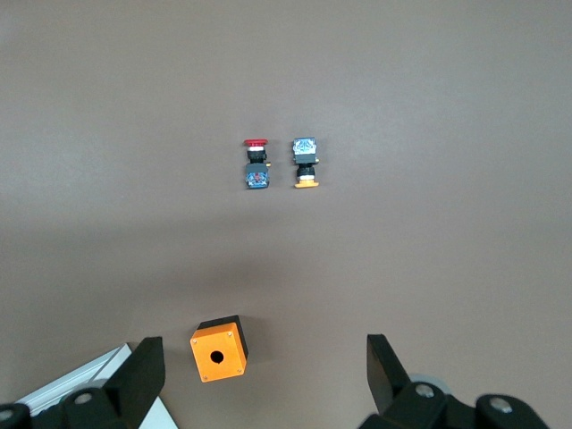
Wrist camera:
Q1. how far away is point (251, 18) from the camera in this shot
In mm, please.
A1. 541 mm

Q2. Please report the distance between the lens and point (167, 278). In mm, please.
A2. 605 mm

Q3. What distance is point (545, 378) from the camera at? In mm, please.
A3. 616 mm

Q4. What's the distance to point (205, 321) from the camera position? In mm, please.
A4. 615 mm

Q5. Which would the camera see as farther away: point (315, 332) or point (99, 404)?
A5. point (315, 332)

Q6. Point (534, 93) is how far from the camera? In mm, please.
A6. 548 mm

